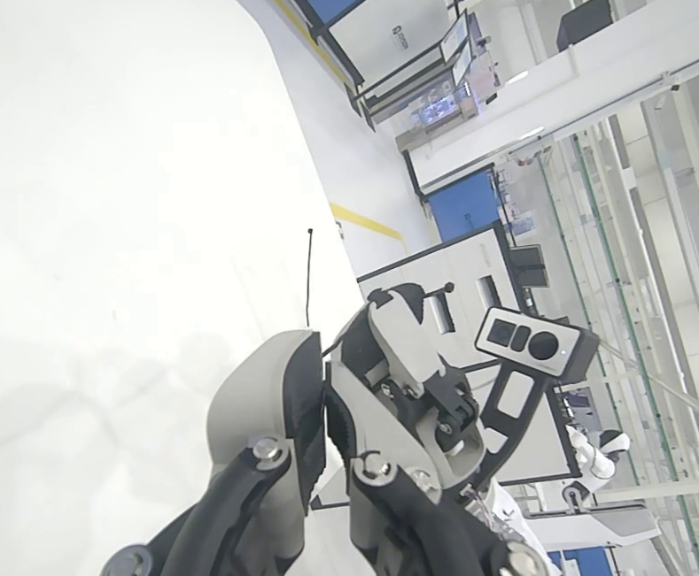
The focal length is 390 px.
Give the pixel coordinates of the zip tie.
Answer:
(308, 272)

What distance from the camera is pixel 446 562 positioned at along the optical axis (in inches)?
2.48

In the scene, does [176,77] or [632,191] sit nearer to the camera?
[176,77]

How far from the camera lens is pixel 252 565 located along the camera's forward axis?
0.246 feet

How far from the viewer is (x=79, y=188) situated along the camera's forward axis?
0.741 ft

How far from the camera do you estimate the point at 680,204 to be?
3487mm

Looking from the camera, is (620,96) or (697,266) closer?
(620,96)

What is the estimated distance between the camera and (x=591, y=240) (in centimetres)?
390.5

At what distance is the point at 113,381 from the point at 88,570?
0.299ft

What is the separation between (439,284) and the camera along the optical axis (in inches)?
38.36

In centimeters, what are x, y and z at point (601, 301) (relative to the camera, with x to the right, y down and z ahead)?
(229.9, 17.1, 389.8)

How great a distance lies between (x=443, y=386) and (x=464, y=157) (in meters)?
3.164

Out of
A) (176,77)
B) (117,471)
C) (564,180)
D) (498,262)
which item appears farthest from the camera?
(564,180)

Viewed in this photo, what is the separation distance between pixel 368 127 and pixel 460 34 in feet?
2.495

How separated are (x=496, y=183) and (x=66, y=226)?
3.380m

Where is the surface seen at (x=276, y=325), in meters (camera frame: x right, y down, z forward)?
(-0.071, 0.038, 0.367)

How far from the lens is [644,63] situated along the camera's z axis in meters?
2.686

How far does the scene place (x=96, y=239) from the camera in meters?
0.225
